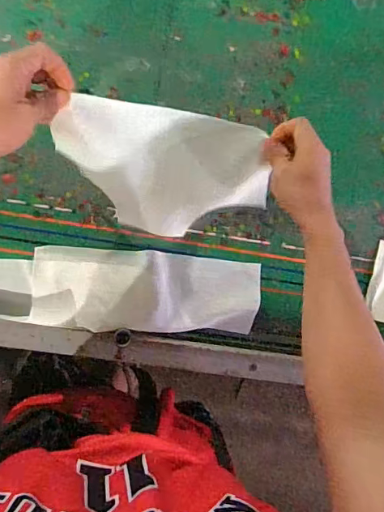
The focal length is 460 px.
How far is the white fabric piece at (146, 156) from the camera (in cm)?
55.3
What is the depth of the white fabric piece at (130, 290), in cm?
60.3
